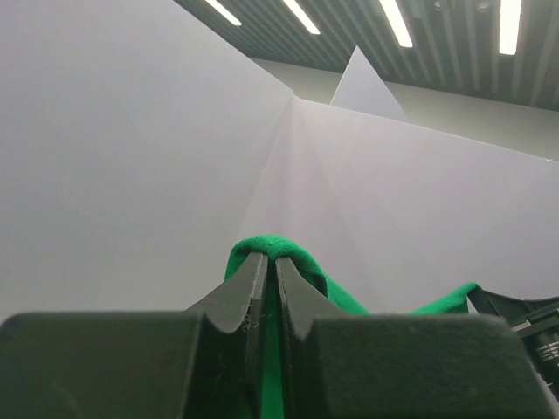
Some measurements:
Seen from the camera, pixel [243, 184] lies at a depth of 1.036 m.
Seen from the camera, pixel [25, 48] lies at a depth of 0.539 m.
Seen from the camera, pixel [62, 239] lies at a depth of 0.676 m.
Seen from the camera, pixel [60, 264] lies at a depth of 0.691 m.
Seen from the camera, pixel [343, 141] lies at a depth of 0.951 m.
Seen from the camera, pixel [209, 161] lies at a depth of 0.903 m.
